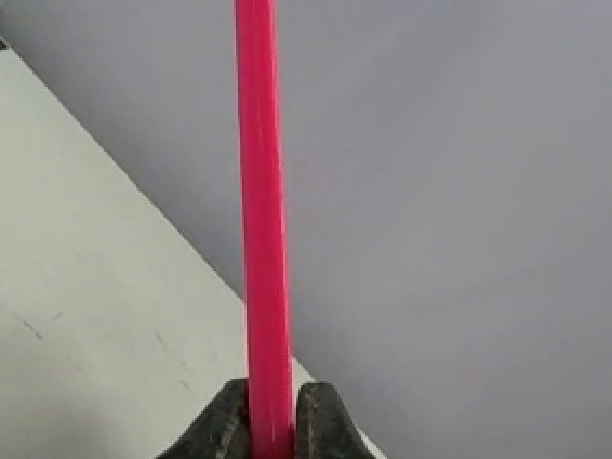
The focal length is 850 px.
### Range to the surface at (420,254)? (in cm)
80.1 centimeters

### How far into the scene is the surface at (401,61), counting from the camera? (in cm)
76.3 centimeters

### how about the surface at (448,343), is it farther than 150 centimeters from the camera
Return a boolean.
false

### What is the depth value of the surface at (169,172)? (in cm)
80.9 centimeters

